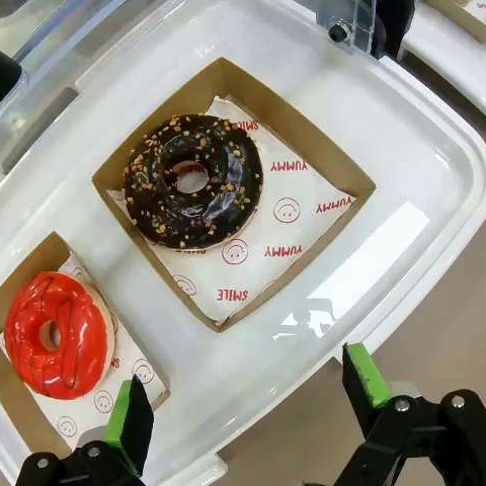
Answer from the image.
Width-wise, the cardboard dish at column 224, row 80 comes in at 14.3 cm.
The physical width of the chocolate donut at column 179, row 220 comes out to 8.6 cm.
In camera coordinates, the cardboard dish at column 224, row 80 has a depth of 24.0 cm.
